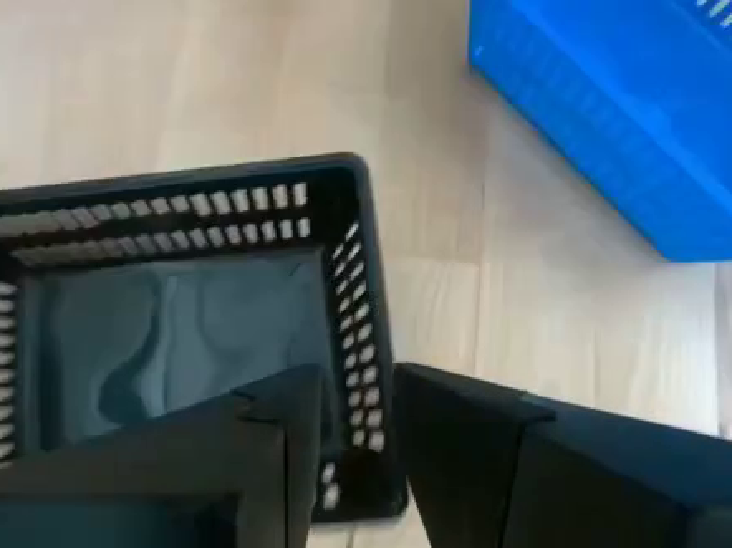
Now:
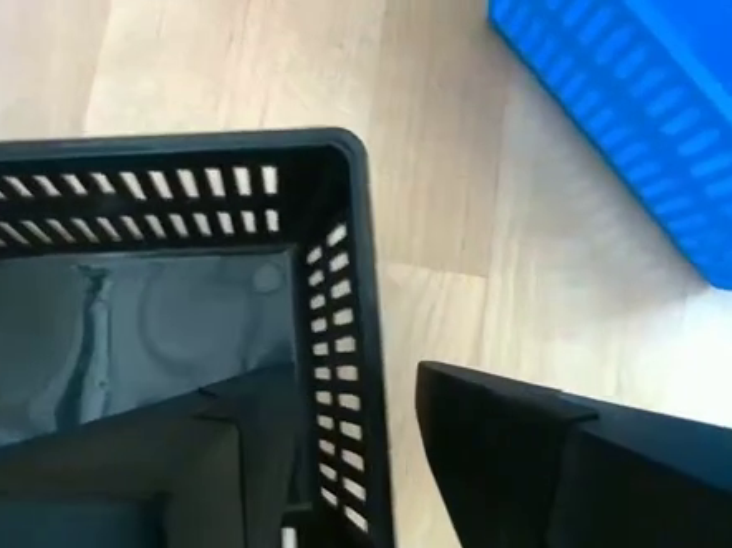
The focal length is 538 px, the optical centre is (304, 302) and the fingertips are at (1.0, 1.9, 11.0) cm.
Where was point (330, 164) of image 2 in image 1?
[343, 182]
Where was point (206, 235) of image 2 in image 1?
[252, 242]
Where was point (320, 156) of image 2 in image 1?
[336, 175]
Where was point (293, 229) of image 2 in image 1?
[321, 233]
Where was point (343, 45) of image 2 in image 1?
[355, 89]
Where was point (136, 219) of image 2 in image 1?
[197, 232]
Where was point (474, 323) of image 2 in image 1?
[471, 304]
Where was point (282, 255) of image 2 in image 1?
[313, 255]
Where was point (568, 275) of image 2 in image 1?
[549, 260]
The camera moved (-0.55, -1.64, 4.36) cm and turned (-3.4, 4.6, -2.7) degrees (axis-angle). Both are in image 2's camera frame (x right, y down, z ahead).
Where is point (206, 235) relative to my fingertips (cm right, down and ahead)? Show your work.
In image 1: (252, 242)
Lens distortion: small
Without the rotation = (252, 242) rotated by (3.4, -4.6, 2.7) degrees = (211, 205)
Parallax in y = 205 - 235 = -30 px
Pixels from centre = 205 - 302 = -97 px
Depth = (focal length · move down - pixels from centre · move ahead) / parallax = (538 · (-1.64) - (-97) · 4.36) / (-30) = (-882.32 - (-422.92)) / (-30) = -459.4 / (-30) = 15.3 cm
Right of the camera = (x - centre x) · depth / focal length = (206 - 304) · 15.3 / 538 = -2.8 cm
Down from the camera = (y - centre y) · depth / focal length = (235 - 302) · 15.3 / 538 = -1.9 cm
Offset = (right, down, depth) - fingertips = (-2.8, -1.9, 15.3) - (1.0, 1.9, 11.0) = (-3.8, -3.8, 4.3) cm
If I closed now, would that point be between the fingertips? no
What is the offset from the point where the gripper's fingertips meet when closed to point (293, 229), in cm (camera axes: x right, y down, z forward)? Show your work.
In image 1: (321, 233)
Lens distortion: small
Without the rotation = (321, 233) rotated by (3.4, -4.6, 2.7) degrees = (282, 200)
Parallax in y = 200 - 229 = -29 px
Pixels from centre = 200 - 302 = -102 px
Depth = (focal length · move down - pixels from centre · move ahead) / parallax = (538 · (-1.64) - (-102) · 4.36) / (-29) = (-882.32 - (-444.72)) / (-29) = -437.6 / (-29) = 15.1 cm
Right of the camera = (x - centre x) · depth / focal length = (293 - 304) · 15.1 / 538 = -0.3 cm
Down from the camera = (y - centre y) · depth / focal length = (229 - 302) · 15.1 / 538 = -2.0 cm
Offset = (right, down, depth) - fingertips = (-0.3, -2.0, 15.1) - (1.0, 1.9, 11.0) = (-1.3, -3.9, 4.1) cm
If I closed now, would that point be between the fingertips? no
